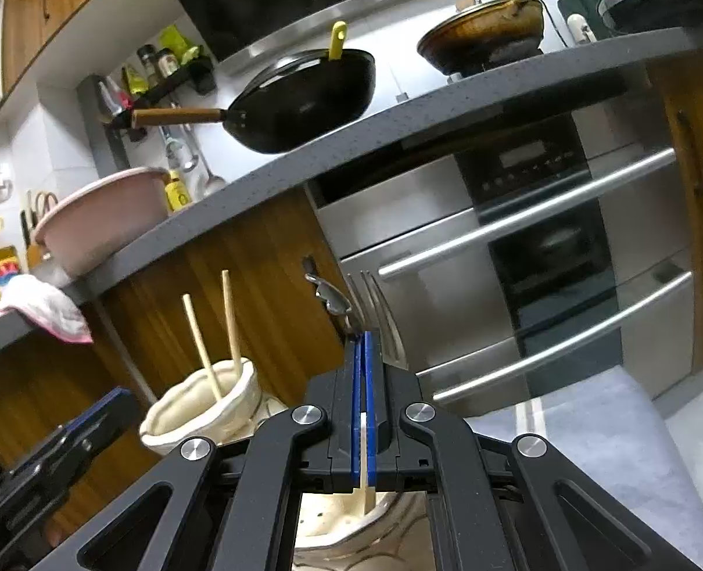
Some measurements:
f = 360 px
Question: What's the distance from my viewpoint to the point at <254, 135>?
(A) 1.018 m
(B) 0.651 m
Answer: (B) 0.651 m

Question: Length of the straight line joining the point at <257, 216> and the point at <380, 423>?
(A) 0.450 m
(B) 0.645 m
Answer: (A) 0.450 m

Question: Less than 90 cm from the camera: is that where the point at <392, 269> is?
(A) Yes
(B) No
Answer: (A) Yes

